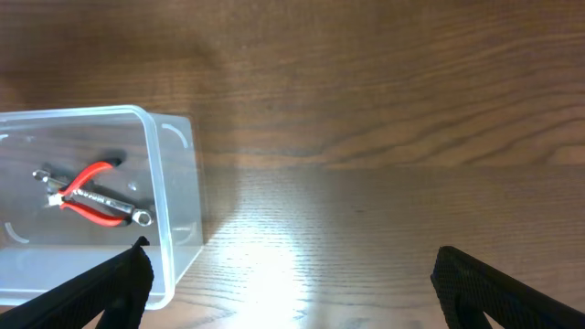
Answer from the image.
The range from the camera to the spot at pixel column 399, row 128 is 0.307 m.
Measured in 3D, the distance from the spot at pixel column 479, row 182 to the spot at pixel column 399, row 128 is 0.099 m.
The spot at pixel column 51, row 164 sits 0.370 m from the camera.
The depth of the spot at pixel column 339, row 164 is 0.322 m.
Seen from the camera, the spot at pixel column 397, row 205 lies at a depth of 0.320 m.
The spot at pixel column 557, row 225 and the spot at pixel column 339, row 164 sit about 0.229 m from each other.
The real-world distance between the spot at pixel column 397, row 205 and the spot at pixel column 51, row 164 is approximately 0.422 m.
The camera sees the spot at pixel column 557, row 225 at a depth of 0.300 m.
